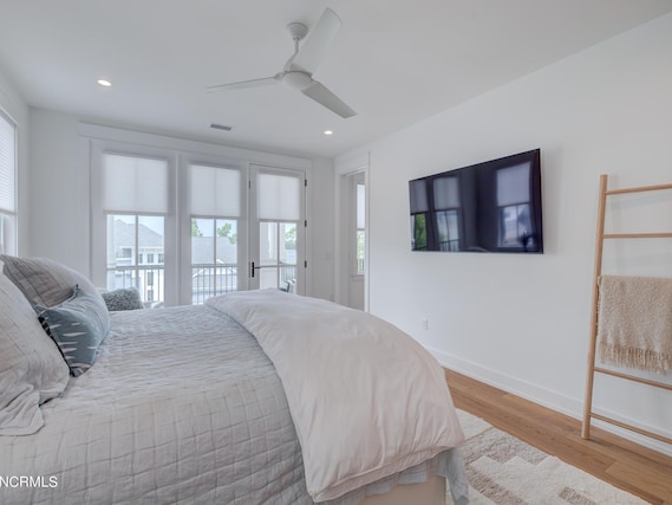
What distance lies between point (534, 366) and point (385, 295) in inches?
72.5

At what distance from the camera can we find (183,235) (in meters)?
4.08

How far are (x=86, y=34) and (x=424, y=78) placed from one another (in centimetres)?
246

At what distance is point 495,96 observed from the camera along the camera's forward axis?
2.96 meters

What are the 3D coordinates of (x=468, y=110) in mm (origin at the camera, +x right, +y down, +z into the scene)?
(1265, -1361, 3189)

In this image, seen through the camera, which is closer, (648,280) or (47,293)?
(47,293)

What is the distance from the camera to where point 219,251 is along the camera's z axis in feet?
14.3

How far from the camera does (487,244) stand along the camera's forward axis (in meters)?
2.96

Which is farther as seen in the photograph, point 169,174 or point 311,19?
point 169,174

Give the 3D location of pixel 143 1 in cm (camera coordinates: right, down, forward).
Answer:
(-110, -143, 186)

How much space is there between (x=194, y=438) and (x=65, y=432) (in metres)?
0.33

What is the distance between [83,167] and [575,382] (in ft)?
16.5

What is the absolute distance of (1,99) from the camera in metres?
2.61

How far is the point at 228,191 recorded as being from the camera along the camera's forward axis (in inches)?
174

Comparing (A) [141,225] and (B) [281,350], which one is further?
(A) [141,225]

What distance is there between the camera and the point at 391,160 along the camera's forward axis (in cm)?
412

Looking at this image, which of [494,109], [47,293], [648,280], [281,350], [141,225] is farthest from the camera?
[141,225]

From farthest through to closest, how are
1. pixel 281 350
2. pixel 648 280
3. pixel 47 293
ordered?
pixel 648 280, pixel 47 293, pixel 281 350

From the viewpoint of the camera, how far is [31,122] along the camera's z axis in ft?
10.8

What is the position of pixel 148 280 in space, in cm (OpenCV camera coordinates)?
(-225, 34, 389)

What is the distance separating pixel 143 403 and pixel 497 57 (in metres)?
2.97

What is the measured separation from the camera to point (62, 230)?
3.45 meters

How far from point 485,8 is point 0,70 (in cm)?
360
